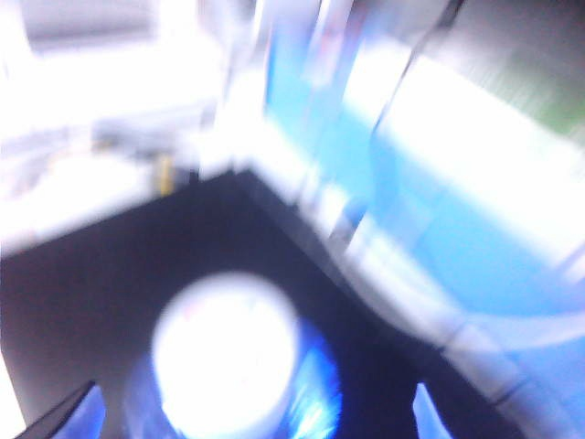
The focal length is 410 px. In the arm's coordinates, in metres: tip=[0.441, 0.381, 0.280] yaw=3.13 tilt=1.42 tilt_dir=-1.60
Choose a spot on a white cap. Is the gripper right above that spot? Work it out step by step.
White cap: pixel (227, 353)
Going straight down, the gripper lands: below the picture
Error right in the picture ≈ -0.019 m
Error up in the picture ≈ 0.108 m
Picture right, in the arm's axes = (cos(yaw), sin(yaw)) = (cos(3.13), sin(3.13)) = (-1.000, 0.012)
Picture up, in the arm's axes = (-sin(yaw), cos(yaw)) = (-0.012, -1.000)
Move = error right × picture right + error up × picture up = -0.019 × (-1.000, 0.012) + 0.108 × (-0.012, -1.000) = (0.018, -0.108) m
Target = tip + move = (0.441, 0.381) + (0.018, -0.108) = (0.459, 0.273) m
Length of the move = √(0.018² + (-0.108)²) = 0.109 m
Lined up (within 0.02 m)? 0.109 ≥ 0.02, so no
